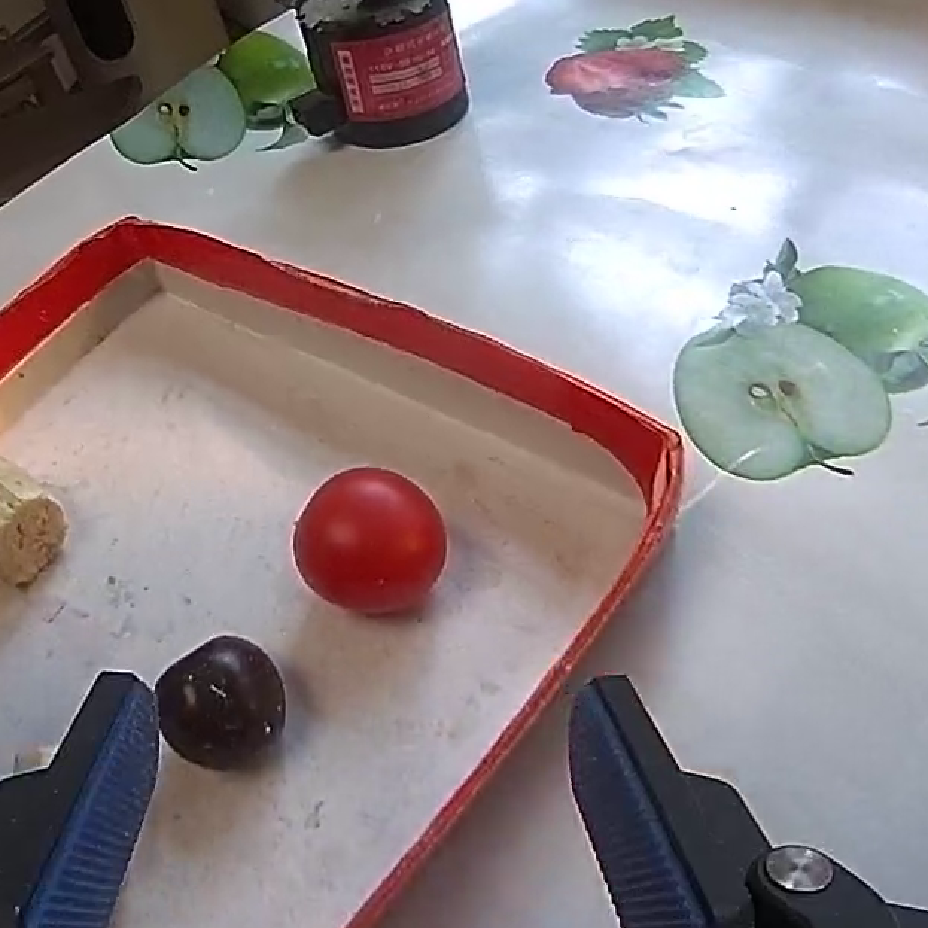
Would tapping the dark round fruit at (222, 697) from the right move it closer to the middle of the image?
Options: no | yes

no

If the dark round fruit at (222, 697) and the red tomato at (371, 544) traded places in a tray, with the dark round fruit at (222, 697) moving to where the red tomato at (371, 544) is, which way in the image would the dark round fruit at (222, 697) move, right or left?
Options: right | left

right

